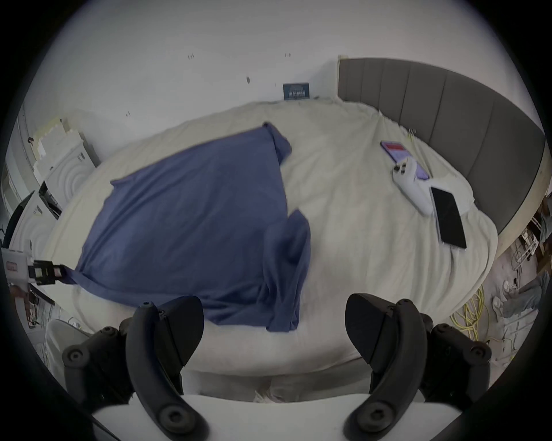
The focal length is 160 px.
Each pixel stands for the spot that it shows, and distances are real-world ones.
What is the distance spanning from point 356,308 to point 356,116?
0.66m

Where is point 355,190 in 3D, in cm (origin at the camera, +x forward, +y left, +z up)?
(26.1, -13.8, 5.4)

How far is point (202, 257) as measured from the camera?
0.21 meters

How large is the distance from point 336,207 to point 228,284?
0.19 meters

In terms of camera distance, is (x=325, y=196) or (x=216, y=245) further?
(x=325, y=196)

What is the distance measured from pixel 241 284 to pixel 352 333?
13.4 centimetres

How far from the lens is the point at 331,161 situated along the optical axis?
0.32m

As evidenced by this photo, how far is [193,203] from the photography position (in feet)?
0.90

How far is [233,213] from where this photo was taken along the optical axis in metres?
0.25

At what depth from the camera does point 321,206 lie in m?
0.25

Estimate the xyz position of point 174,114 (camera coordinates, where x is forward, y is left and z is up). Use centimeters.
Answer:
(85.5, 73.3, 76.6)

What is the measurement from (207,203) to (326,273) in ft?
0.72

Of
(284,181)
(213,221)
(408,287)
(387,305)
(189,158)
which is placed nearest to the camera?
(387,305)

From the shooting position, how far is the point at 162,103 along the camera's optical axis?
0.77 meters

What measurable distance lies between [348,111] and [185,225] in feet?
2.30

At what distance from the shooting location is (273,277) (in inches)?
6.71

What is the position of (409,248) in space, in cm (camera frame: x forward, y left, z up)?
(18.2, -19.2, -4.0)

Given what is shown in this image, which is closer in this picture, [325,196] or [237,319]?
[237,319]

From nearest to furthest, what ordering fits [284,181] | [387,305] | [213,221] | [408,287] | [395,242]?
[387,305], [408,287], [395,242], [213,221], [284,181]

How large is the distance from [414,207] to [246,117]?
0.67m

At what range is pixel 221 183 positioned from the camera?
0.29m

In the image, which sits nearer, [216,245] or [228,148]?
[216,245]

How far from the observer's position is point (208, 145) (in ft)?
1.29
